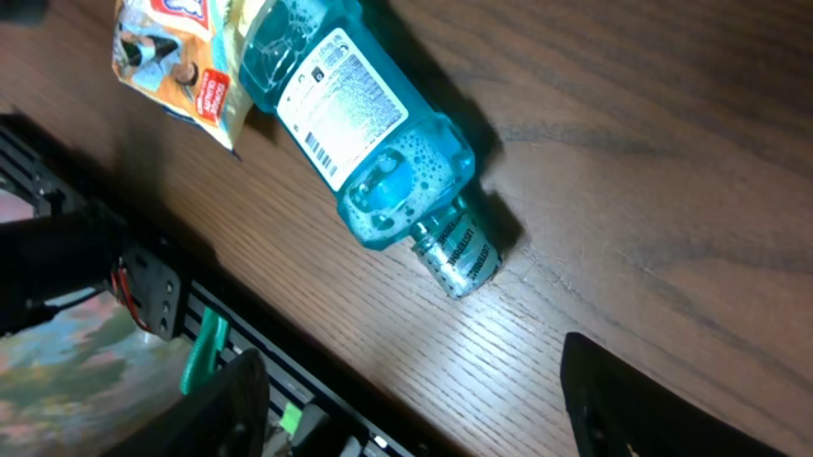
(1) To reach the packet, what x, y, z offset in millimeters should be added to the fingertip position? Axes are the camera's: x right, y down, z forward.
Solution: (-135, -149, 152)
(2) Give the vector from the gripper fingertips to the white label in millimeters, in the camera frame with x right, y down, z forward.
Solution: (-29, -90, 99)
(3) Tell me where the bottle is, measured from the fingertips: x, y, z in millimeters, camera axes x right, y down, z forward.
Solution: (-6, -69, 91)
